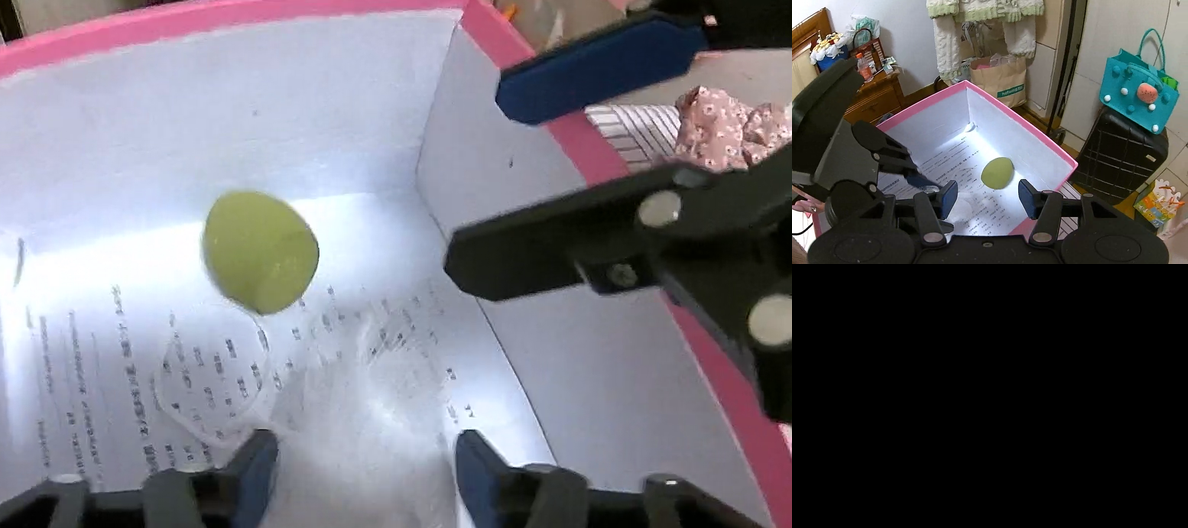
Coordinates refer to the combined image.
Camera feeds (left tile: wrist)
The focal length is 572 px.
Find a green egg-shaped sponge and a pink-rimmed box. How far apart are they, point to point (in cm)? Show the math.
Green egg-shaped sponge: at (261, 260), depth ≈ 20.6 cm
Pink-rimmed box: at (171, 18), depth ≈ 15.5 cm
Offset across the image ≈ 7.6 cm
Depth offset = 20.6 - 15.5 = 5.1 cm
Total distance = sqrt(offset across the image^2 + depth offset^2) = sqrt(7.6^2 + 5.1^2) = 9.2 cm
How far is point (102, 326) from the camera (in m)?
0.21
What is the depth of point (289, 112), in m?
0.20
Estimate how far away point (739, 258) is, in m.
0.07
